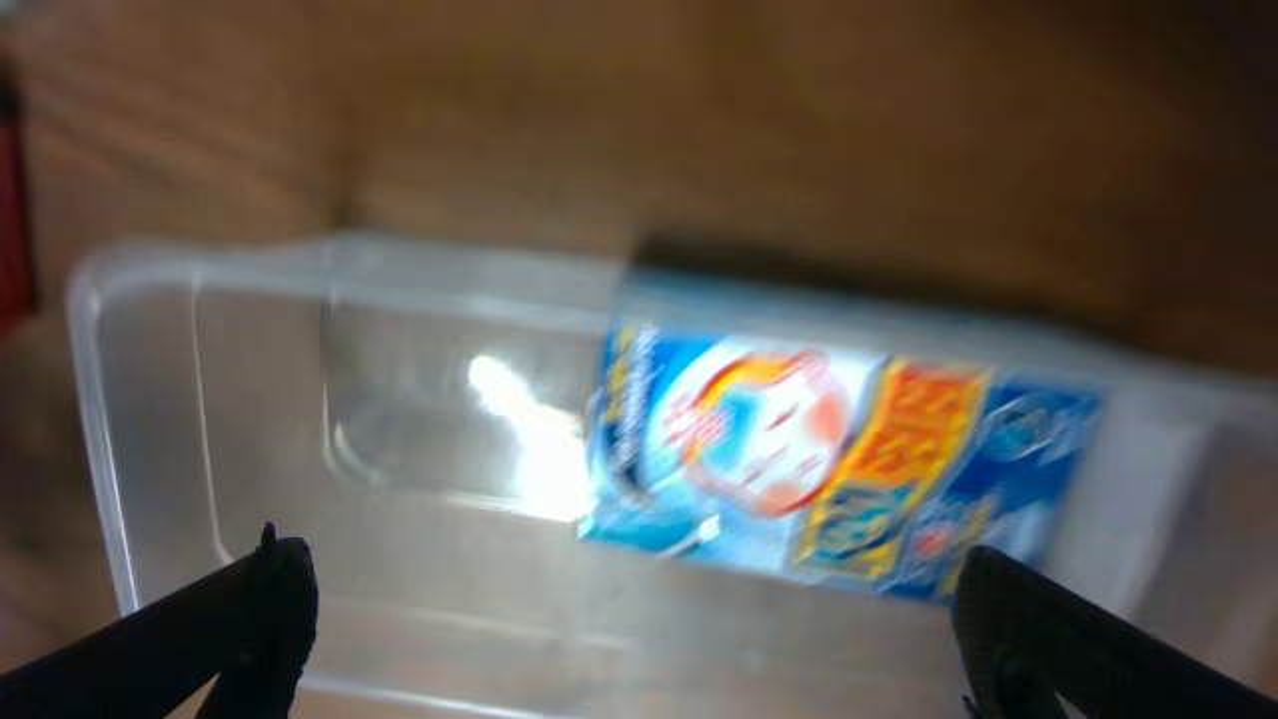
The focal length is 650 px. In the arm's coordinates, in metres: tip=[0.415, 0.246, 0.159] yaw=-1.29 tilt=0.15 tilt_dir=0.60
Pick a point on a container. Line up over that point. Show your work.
Container: pixel (282, 372)
Where the gripper would land: (654, 345)
Gap right in the picture ≈ -0.160 m
Gap up in the picture ≈ -0.024 m
Picture right, in the arm's axes = (cos(yaw), sin(yaw)) = (cos(-1.29), sin(-1.29)) = (0.277, -0.961)
Picture up, in the arm's axes = (-sin(yaw), cos(yaw)) = (0.961, 0.277)
Move = gap right × picture right + gap up × picture up = -0.160 × (0.277, -0.961) + (-0.024) × (0.961, 0.277) = (-0.067, 0.147) m
New position = tip + move = (0.415, 0.246) + (-0.067, 0.147) = (0.348, 0.393) m
Length of the move = √((-0.067)² + 0.147²) = 0.162 m
Lined up before the move (within 0.02 m)? 0.162 ≥ 0.02, so no
